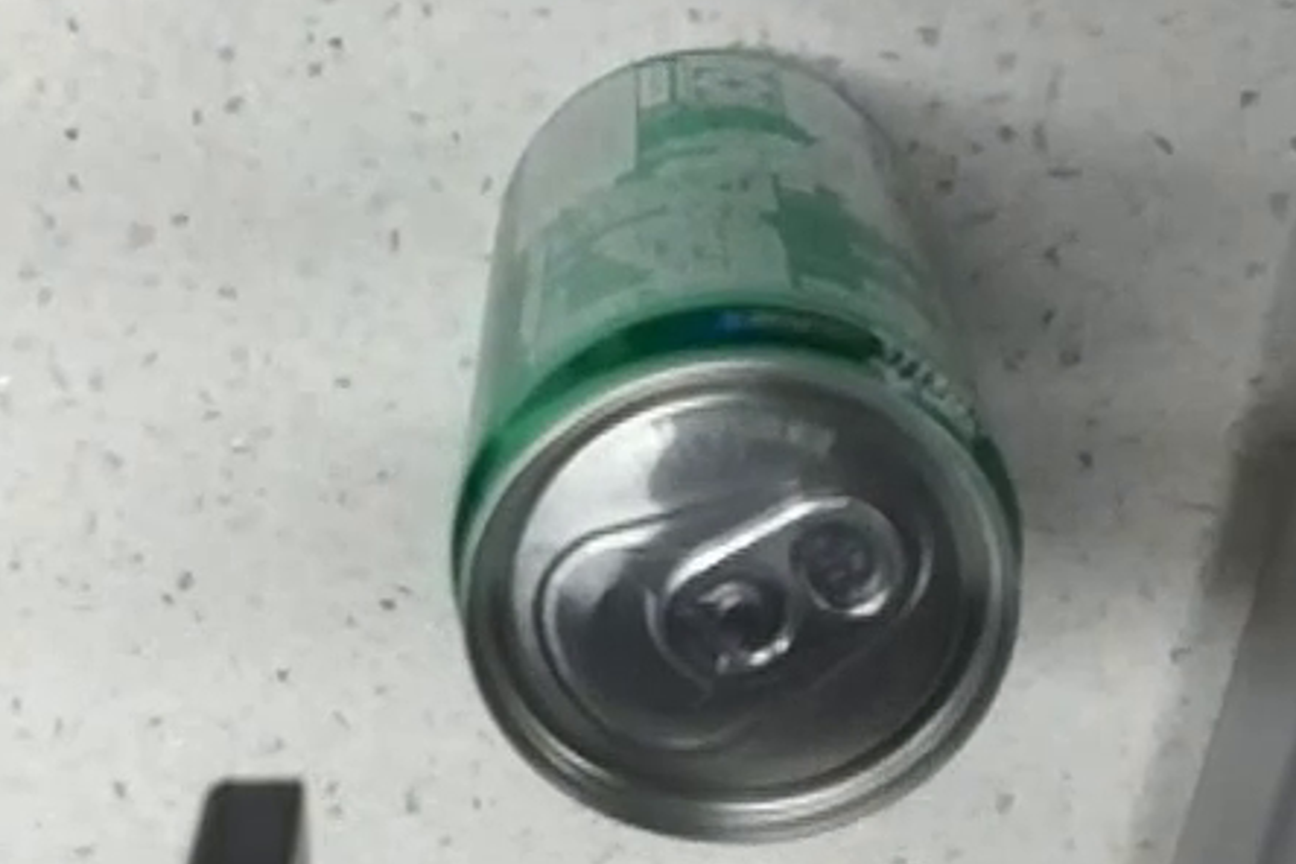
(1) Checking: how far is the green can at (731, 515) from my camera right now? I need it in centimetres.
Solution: Somewhere near 20.2 cm.
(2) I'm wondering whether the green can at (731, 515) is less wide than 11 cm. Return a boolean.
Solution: True
